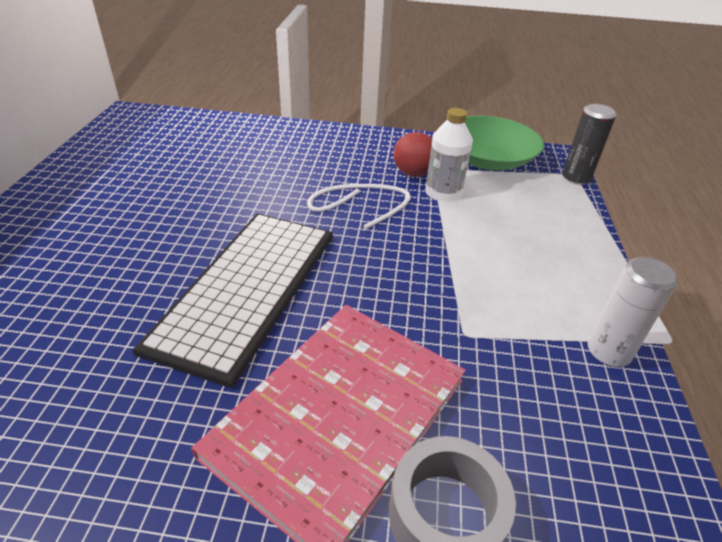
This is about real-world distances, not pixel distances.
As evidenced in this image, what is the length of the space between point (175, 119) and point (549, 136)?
213.0 cm

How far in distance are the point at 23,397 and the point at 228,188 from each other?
1.487 feet

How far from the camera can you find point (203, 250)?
29.85 inches

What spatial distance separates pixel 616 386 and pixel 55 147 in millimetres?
1008

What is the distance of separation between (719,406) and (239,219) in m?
1.421

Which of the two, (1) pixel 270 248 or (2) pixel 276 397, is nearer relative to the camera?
(2) pixel 276 397

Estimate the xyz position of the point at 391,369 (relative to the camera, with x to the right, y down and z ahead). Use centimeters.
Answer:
(3.4, 11.1, 58.1)

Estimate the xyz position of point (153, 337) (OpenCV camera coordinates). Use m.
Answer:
(-0.244, 0.078, 0.607)

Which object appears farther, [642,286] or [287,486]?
[642,286]

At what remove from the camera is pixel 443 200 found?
882 millimetres

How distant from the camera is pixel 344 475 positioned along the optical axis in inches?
19.08

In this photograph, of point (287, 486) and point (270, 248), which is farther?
point (270, 248)

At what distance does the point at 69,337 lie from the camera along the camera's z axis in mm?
624

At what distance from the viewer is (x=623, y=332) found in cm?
58.4

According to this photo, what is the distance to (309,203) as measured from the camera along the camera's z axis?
85.1 centimetres

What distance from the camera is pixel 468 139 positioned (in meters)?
0.825

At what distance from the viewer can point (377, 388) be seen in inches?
22.07
